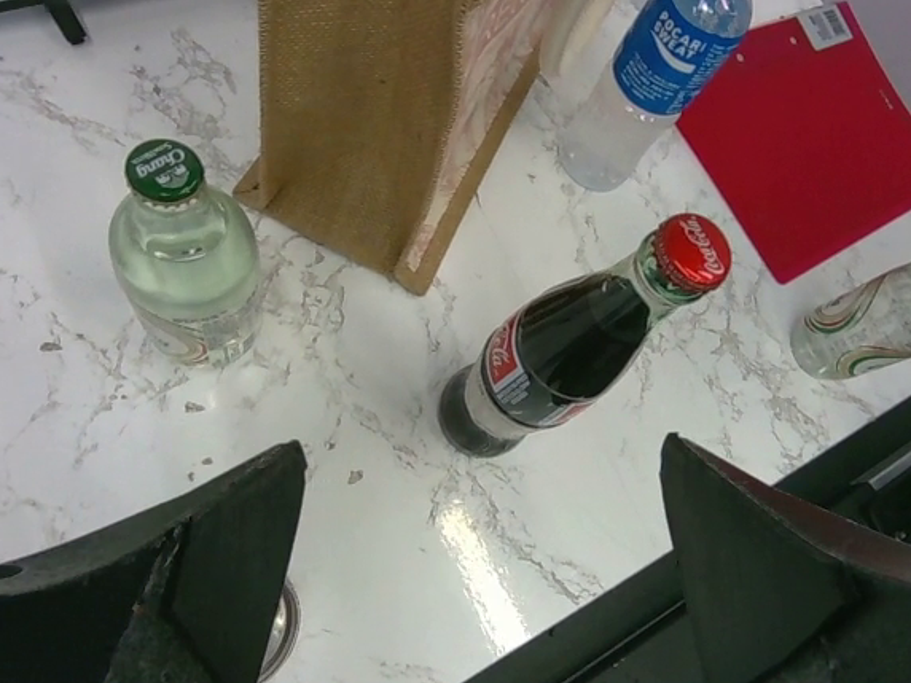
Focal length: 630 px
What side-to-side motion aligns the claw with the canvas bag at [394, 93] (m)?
left by 0.04m
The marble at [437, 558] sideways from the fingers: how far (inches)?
left by 1in
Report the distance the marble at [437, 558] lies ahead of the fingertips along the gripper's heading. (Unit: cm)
8cm
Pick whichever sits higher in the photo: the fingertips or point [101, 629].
the fingertips
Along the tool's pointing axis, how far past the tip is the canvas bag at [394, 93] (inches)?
9in
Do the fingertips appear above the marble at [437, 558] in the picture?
yes
